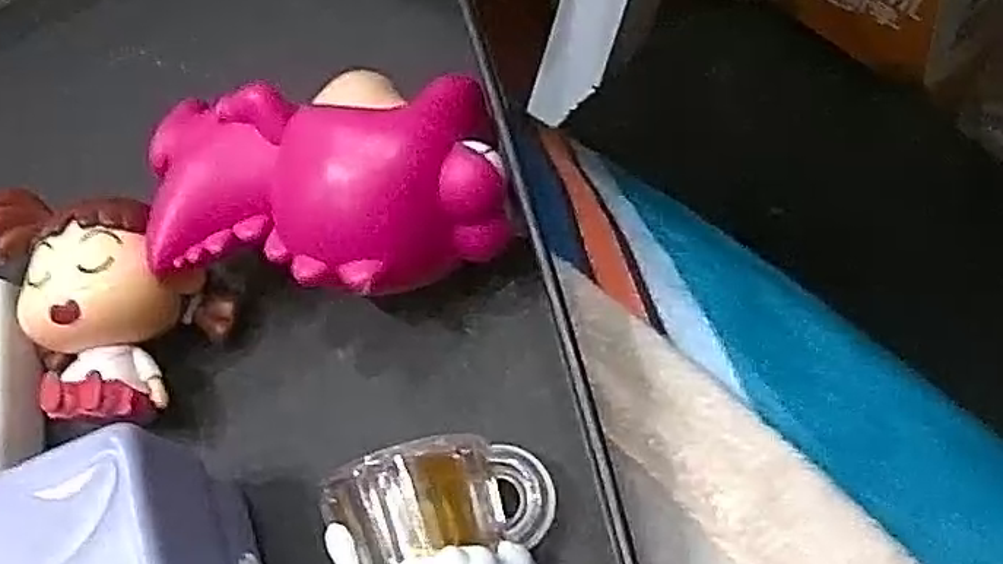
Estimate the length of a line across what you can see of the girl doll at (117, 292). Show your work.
True span ≈ 4.1 cm
Opposite edges: (86, 200), (158, 412)
Span in the image = √((158 − 86)² + (412 − 200)²) = 224 px
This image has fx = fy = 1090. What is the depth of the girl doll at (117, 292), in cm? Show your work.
Depth = focal length × true span ÷ span in the image = 1090 × 4.1 ÷ 224 = 20.0 cm
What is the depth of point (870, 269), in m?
0.447
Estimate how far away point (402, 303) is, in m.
0.199
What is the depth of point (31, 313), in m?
0.187
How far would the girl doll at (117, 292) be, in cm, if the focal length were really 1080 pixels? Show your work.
Depth = focal length × true span ÷ span in the image = 1080 × 4.1 ÷ 224 = 19.8 cm
